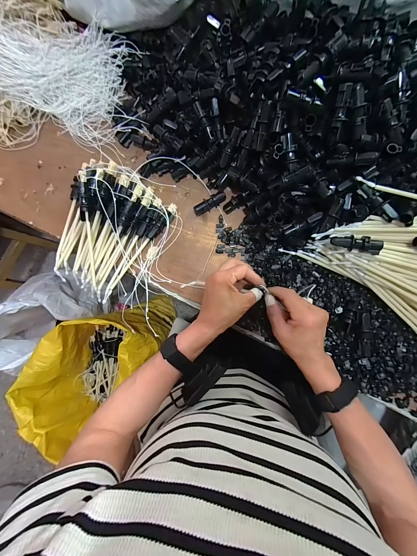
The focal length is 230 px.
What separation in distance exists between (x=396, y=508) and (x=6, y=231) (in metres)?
1.182

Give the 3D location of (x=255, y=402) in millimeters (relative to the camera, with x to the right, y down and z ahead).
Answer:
(74, 194, 366)

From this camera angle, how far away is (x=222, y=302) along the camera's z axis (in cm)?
31.3

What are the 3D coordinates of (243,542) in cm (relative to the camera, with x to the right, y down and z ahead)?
(2.4, 17.7, 16.0)

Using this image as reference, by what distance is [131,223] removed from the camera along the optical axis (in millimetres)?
423

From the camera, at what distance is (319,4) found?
0.964 ft

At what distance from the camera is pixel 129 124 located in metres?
0.462

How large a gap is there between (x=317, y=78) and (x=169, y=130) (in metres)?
0.253

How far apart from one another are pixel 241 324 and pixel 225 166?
0.289 m

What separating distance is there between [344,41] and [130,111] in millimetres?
382

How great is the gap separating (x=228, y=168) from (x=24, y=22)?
1.612ft

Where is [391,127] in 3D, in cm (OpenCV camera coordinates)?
(27.0, -22.3, 32.4)

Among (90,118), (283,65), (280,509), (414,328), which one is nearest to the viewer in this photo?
(280,509)

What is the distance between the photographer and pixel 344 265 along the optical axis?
375 millimetres

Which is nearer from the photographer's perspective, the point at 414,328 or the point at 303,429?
the point at 303,429

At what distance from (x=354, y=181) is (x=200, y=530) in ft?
1.439

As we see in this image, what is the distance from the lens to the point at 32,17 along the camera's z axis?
0.443 meters

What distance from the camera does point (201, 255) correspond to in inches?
17.43

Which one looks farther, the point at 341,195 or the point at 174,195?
the point at 174,195

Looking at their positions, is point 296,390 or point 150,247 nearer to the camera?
point 296,390

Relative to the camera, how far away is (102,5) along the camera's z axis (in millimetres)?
426

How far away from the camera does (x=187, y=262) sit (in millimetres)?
445

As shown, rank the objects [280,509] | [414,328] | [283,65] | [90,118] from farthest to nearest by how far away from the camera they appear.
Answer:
[90,118] > [414,328] > [283,65] > [280,509]
